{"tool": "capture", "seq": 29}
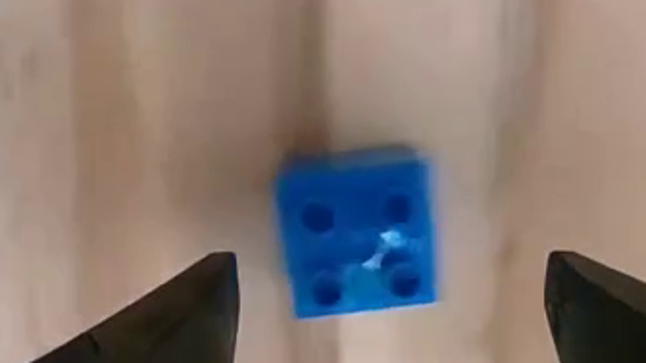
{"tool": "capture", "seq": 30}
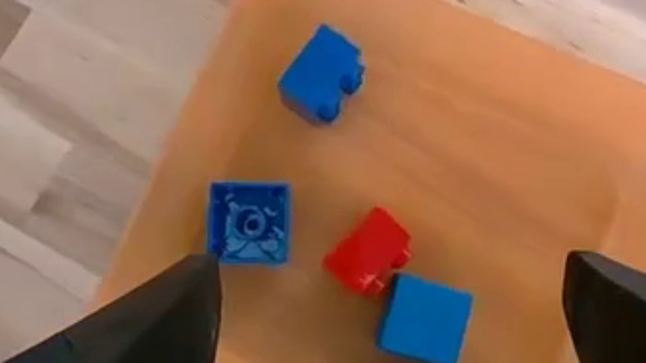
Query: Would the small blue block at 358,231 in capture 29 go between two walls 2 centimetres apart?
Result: nope
